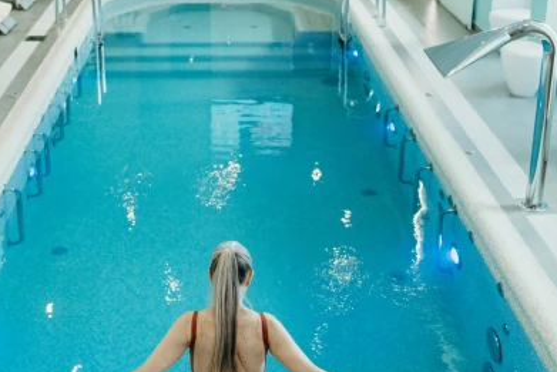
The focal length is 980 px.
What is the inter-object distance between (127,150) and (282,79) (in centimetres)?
262

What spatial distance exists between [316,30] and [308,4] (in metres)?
1.50

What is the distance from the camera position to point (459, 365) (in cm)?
545

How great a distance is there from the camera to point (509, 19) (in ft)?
32.0

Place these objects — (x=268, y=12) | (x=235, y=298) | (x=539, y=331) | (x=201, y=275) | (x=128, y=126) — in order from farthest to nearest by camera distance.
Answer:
(x=268, y=12) → (x=128, y=126) → (x=201, y=275) → (x=539, y=331) → (x=235, y=298)

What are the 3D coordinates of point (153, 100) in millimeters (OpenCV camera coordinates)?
(-1257, -856, 9735)

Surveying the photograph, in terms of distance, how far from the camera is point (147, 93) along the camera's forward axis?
9.96 m

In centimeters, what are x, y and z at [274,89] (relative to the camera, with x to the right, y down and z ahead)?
(-5, -101, 1017)

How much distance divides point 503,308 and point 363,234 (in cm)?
147

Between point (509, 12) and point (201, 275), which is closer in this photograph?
point (201, 275)

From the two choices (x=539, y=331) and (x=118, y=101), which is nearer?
(x=539, y=331)

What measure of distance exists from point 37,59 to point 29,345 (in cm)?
490

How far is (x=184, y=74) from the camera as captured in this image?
417 inches

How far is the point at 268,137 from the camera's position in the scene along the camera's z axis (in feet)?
28.8

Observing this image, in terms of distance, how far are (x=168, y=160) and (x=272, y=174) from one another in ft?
3.01

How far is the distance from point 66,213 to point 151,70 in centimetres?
384

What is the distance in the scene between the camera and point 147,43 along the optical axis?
11863mm

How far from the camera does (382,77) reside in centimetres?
985

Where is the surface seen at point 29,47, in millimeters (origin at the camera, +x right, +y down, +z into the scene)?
(-2660, -1472, 10269)

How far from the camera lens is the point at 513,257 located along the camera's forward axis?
5.63 m

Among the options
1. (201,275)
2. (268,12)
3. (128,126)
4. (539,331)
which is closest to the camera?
(539,331)

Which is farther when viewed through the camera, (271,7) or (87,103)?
(271,7)

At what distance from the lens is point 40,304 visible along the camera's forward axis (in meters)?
5.98
